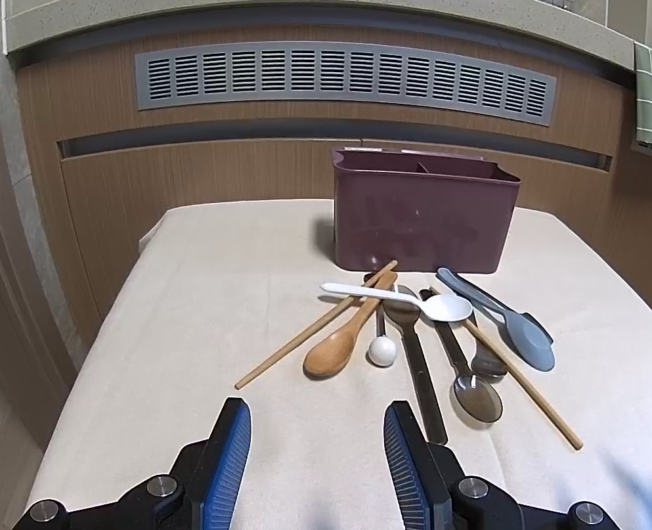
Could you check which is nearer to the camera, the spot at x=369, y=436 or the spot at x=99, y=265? The spot at x=369, y=436.
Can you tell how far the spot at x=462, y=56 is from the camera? 47.6 centimeters.
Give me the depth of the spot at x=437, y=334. 32.5 centimeters.
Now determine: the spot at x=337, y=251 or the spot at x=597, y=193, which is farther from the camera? The spot at x=597, y=193.
